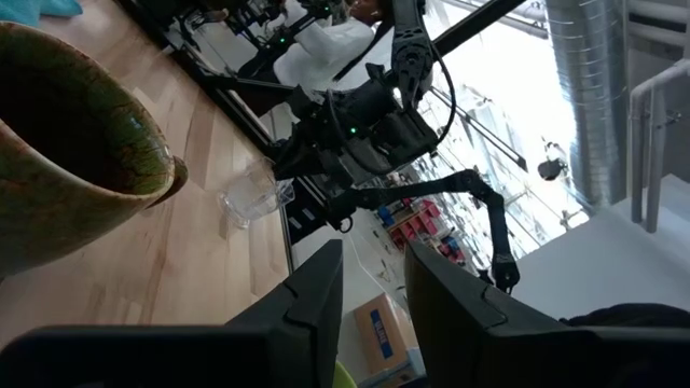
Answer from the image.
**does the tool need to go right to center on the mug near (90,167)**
No

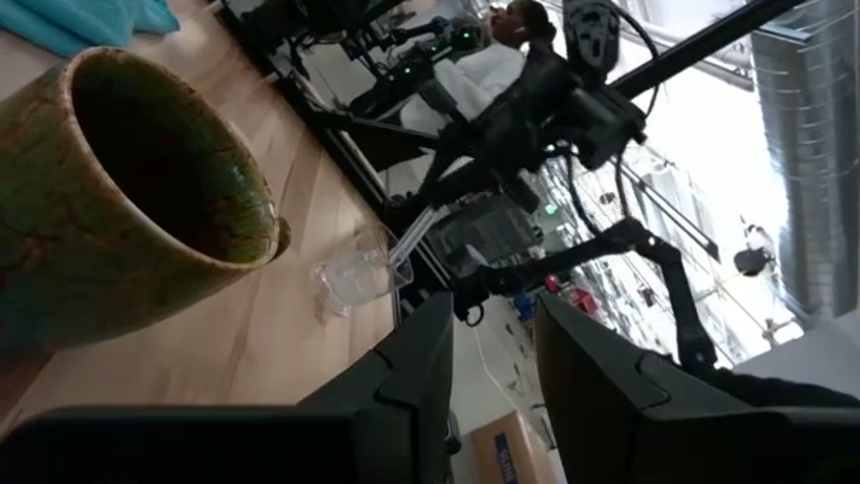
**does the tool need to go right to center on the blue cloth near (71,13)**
No

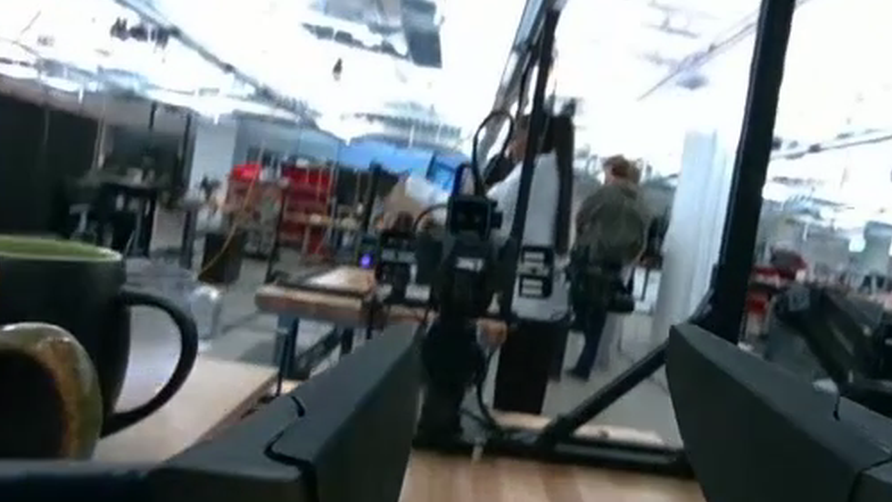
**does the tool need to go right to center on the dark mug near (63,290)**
No

